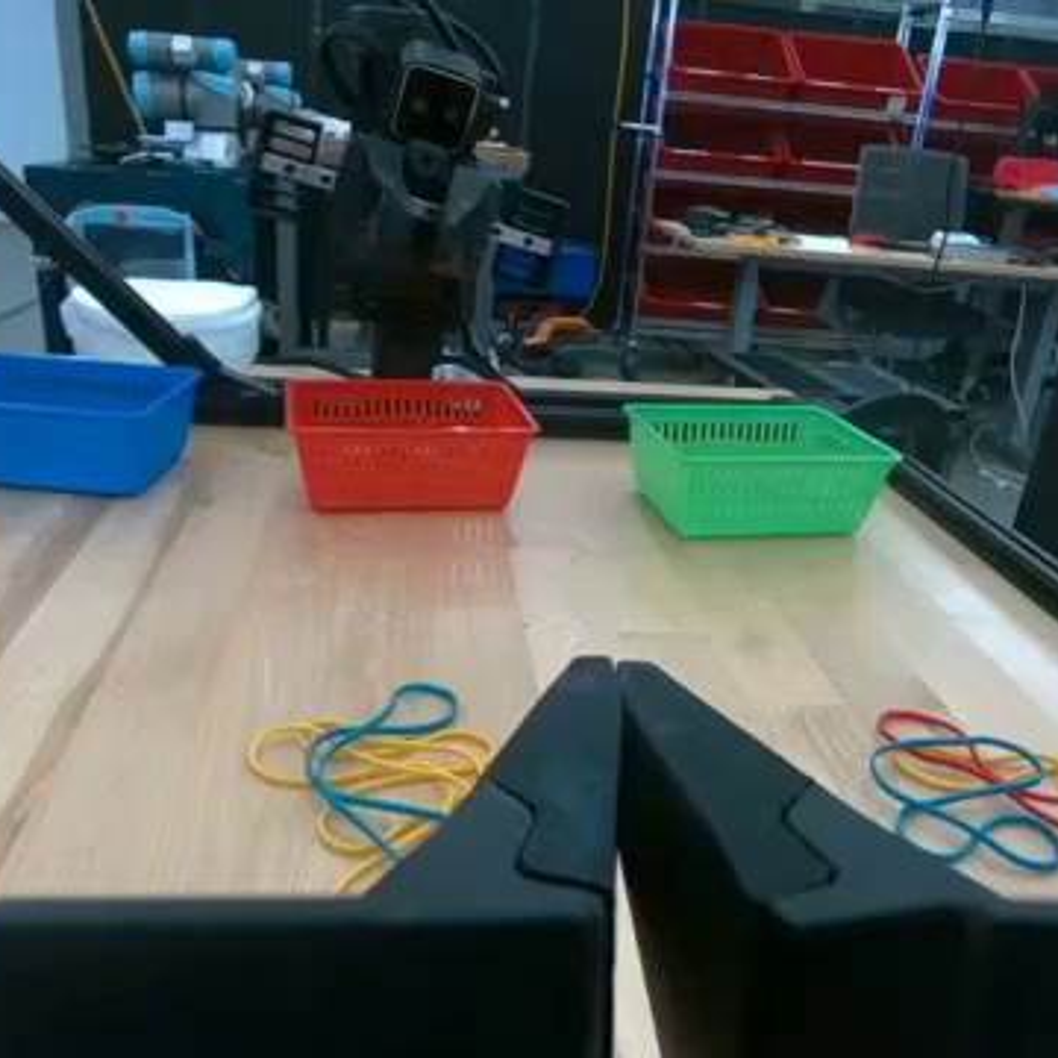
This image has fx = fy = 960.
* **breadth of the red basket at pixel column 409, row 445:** 13.7 cm.
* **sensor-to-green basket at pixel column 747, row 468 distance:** 56.7 cm.
